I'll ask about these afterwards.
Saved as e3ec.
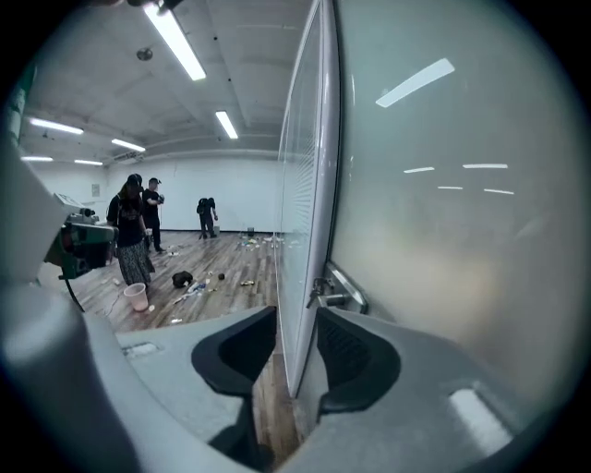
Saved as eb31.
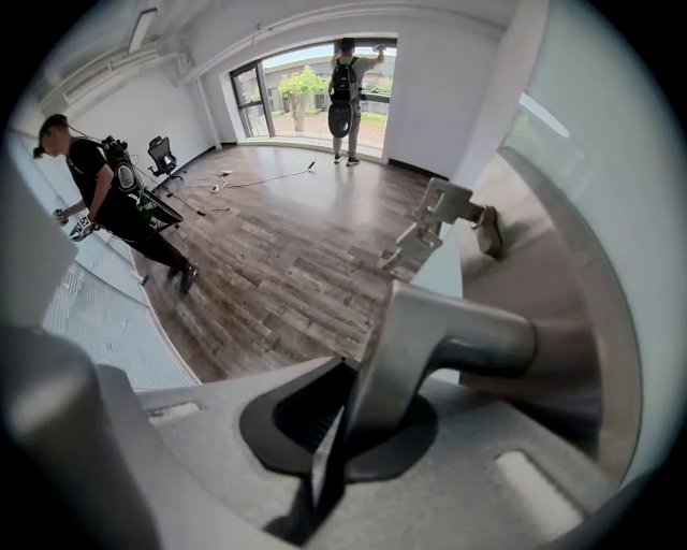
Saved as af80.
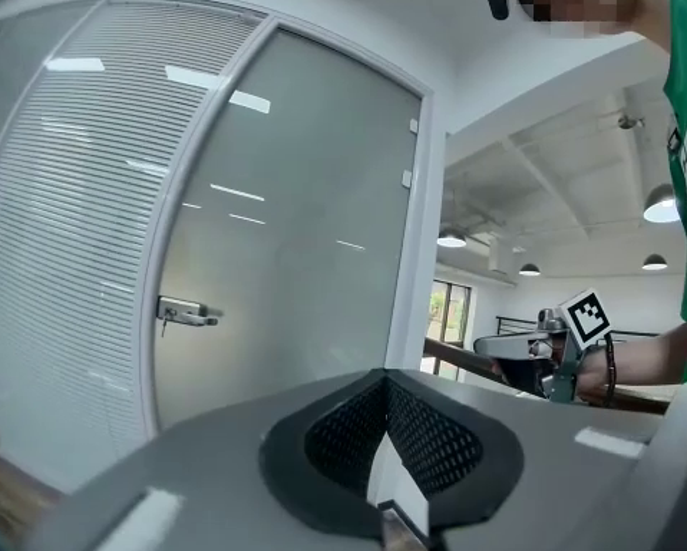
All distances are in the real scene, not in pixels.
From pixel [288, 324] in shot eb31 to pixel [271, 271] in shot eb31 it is 0.44 m.
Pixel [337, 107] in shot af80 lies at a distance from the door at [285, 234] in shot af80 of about 0.57 m.
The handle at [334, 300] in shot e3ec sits 0.25 m from the camera.
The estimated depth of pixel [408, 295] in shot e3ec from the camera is 0.13 m.
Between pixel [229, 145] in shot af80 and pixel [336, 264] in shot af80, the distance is 0.57 m.
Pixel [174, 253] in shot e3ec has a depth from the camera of 2.44 m.
